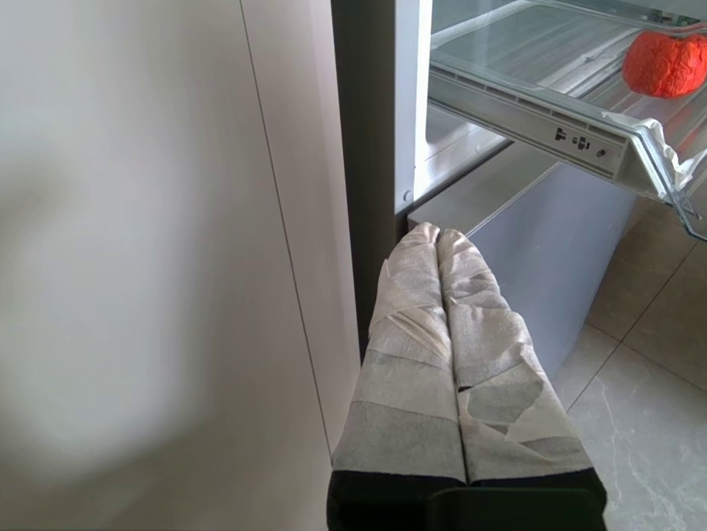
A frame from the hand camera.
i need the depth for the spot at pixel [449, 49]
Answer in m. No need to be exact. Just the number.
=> 0.45
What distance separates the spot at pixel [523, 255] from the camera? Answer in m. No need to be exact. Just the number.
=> 0.55
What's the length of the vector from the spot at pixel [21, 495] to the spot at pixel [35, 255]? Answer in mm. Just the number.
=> 162
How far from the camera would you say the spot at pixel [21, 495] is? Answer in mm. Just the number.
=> 317
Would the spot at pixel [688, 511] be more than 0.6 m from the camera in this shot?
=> Yes
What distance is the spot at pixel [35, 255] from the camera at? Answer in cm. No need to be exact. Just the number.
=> 26
